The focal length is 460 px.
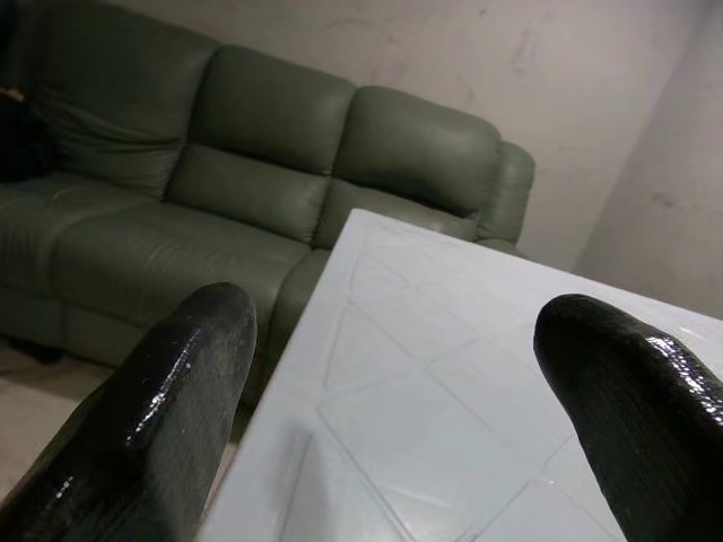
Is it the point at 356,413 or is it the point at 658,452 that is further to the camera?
the point at 356,413

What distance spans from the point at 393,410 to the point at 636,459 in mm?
236

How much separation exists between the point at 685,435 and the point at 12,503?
8.2 centimetres

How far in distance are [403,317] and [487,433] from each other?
156mm

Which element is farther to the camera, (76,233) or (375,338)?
(76,233)

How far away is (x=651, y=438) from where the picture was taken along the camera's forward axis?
6.7 cm

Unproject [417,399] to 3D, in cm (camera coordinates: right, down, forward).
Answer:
(3.3, 8.9, 31.8)

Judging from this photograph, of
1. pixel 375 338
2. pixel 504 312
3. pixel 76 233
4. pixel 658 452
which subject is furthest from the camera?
pixel 76 233

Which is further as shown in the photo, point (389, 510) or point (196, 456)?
point (389, 510)

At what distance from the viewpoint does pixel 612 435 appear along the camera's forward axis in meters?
0.076

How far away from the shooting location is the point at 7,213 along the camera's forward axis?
104.5 cm

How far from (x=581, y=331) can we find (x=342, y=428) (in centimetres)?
20.4

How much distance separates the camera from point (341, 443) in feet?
0.833

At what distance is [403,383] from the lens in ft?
1.086

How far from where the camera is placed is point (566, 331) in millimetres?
90

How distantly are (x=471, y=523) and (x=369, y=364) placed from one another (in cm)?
13.5

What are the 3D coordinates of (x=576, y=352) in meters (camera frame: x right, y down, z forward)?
(0.039, 0.016, 0.087)

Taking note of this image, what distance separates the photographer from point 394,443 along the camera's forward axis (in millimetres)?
267

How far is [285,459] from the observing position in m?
0.230

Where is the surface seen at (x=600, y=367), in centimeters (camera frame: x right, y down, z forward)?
(4.0, 1.7, 8.0)

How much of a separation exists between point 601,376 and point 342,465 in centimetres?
18.7

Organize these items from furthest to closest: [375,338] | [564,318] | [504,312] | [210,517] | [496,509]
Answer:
[504,312] → [375,338] → [496,509] → [210,517] → [564,318]

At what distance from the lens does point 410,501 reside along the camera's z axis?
0.230 meters
